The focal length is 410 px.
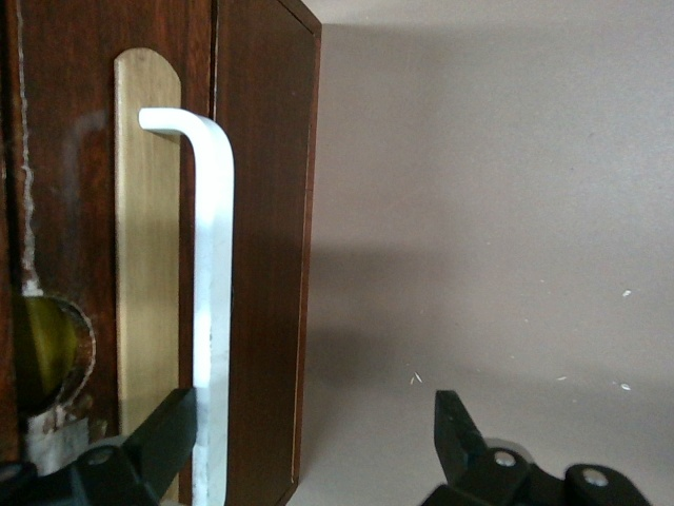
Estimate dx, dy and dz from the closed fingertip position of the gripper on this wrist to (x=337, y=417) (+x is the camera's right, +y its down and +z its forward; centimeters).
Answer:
(0.8, 5.7, 13.8)

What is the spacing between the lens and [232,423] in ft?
0.715

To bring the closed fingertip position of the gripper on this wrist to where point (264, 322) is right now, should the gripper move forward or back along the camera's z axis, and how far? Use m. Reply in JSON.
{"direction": "forward", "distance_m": 0.079}

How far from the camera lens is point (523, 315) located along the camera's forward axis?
24.8cm

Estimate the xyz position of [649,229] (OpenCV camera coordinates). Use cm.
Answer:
(16.9, -1.5, 22.1)

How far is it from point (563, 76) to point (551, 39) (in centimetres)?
2.2

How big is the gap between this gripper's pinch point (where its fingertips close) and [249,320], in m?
0.079

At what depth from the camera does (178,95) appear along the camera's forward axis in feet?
0.512

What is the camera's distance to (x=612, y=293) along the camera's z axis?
23.0cm

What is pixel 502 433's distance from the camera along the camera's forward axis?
0.851 feet

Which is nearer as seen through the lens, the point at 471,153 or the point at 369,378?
the point at 471,153

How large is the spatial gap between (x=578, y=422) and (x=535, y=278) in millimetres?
90

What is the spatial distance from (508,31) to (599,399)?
0.728 feet

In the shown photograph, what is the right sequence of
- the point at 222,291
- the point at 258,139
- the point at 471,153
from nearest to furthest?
the point at 222,291 < the point at 258,139 < the point at 471,153

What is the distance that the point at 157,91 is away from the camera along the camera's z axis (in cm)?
14.7

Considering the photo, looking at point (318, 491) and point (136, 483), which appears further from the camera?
point (318, 491)

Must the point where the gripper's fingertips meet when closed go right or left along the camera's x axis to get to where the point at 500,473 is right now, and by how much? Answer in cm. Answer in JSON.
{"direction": "right", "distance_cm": 4.9}

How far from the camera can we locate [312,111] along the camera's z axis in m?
0.278

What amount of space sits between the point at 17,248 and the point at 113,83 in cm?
5.9

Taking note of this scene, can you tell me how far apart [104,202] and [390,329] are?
19.7cm

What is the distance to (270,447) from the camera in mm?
267

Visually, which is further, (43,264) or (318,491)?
(318,491)

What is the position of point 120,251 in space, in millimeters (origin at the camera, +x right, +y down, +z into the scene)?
(-75, -2, 138)

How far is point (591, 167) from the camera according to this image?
22.8 centimetres

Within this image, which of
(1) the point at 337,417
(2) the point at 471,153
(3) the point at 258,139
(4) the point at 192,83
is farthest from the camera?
(1) the point at 337,417

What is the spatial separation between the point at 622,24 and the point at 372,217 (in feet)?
0.567

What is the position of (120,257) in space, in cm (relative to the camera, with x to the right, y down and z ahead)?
(-7.5, 0.0, 13.8)
